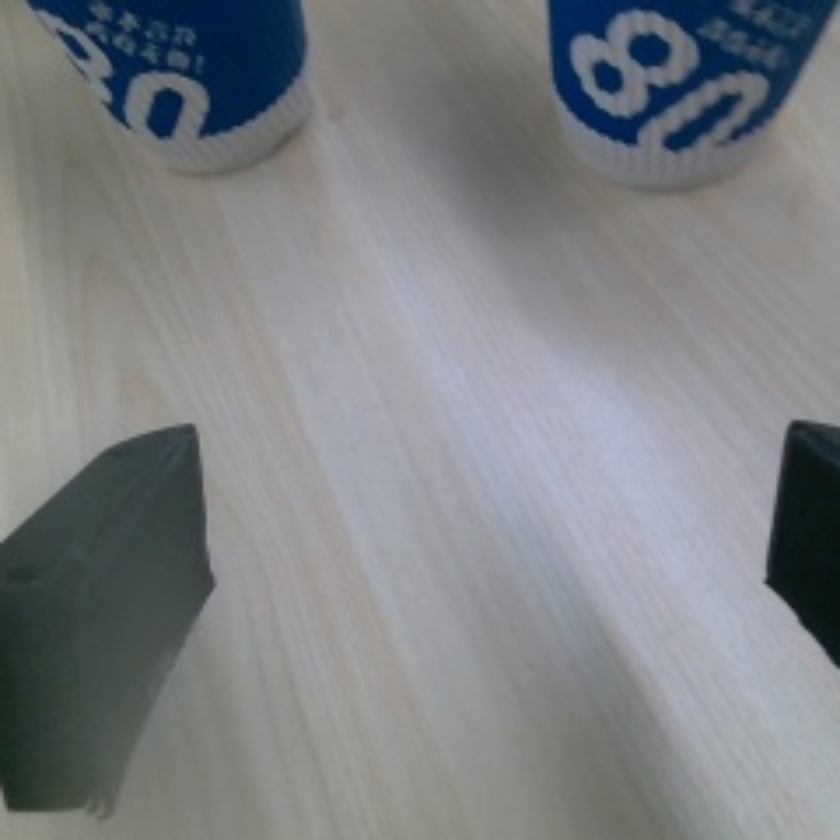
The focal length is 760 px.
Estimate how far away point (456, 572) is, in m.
0.163
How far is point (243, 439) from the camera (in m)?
0.182
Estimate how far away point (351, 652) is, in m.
0.158
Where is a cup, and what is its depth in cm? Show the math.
Location: (673, 68)
Endpoints: (558, 94), (789, 94)
Apparent span = 789 − 558 = 231 px
Real span ≈ 5.4 cm
Distance from the camera = focal length × real span ÷ apparent span = 760 × 5.4 ÷ 231 = 17.8 cm
